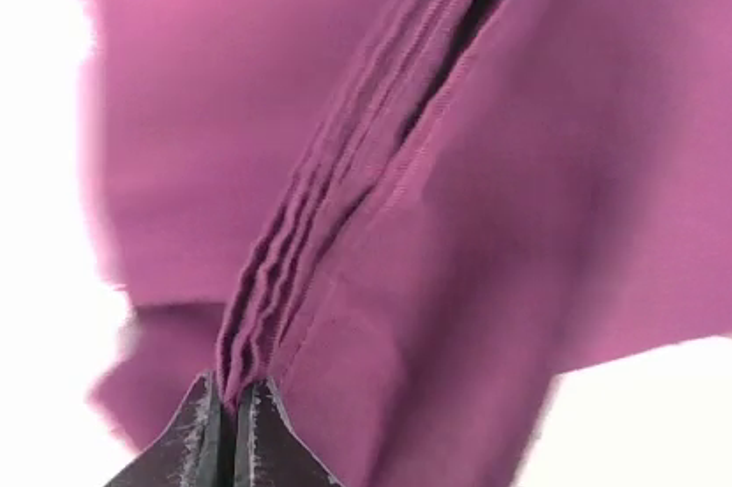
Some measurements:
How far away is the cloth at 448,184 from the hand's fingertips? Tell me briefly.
The distance from the fingertips to the cloth at 448,184 is 104mm.
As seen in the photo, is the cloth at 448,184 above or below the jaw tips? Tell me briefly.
In the photo, the cloth at 448,184 is above the jaw tips.
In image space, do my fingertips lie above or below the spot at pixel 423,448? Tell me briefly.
The fingertips appear above the spot at pixel 423,448 in the frame.
